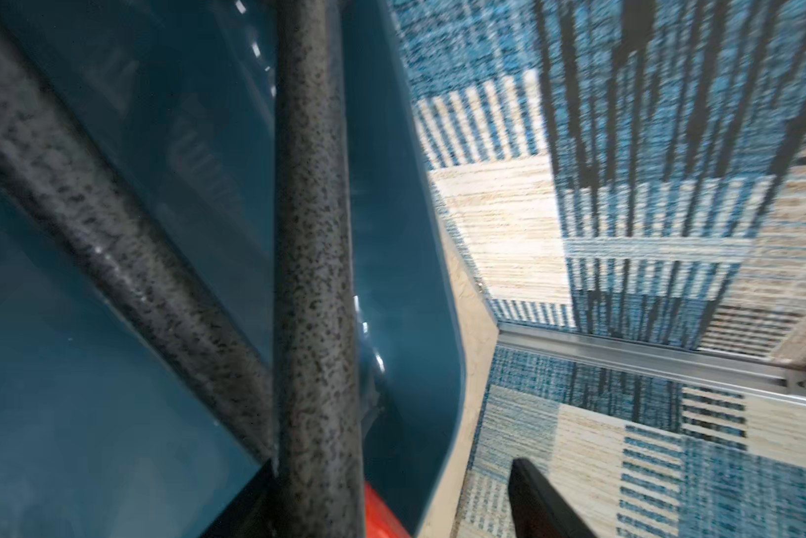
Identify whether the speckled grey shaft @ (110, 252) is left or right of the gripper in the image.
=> Left
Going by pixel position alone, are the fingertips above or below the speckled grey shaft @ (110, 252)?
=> Below
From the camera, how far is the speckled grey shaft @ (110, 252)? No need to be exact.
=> Around 8 centimeters
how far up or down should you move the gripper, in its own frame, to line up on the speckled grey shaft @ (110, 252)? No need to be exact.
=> 6 centimeters up
